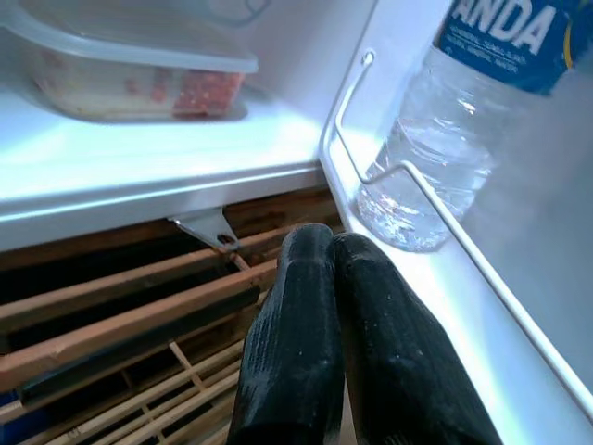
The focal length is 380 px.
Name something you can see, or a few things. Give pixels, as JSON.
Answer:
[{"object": "white wire rail", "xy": [422, 189]}]

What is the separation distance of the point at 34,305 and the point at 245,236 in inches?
6.21

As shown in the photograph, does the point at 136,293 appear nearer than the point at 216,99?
Yes

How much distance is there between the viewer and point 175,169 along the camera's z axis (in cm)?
27.1

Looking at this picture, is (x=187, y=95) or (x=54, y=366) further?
(x=187, y=95)

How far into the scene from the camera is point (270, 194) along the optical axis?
13.53 inches

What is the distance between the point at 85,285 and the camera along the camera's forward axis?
22.0 centimetres

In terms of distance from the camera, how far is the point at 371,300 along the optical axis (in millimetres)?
65

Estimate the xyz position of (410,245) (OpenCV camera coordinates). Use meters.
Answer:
(0.069, 0.017, 0.227)

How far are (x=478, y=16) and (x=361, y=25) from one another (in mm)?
197

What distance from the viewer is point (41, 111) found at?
0.900 ft

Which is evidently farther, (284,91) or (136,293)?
(284,91)

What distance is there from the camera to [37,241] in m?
0.220

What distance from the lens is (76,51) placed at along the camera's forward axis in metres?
0.237

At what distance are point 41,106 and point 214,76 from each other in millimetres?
132

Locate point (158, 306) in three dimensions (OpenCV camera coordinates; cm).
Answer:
(-8.4, 5.4, 23.0)

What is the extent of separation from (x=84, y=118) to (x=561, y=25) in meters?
0.298

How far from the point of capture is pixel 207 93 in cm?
32.9
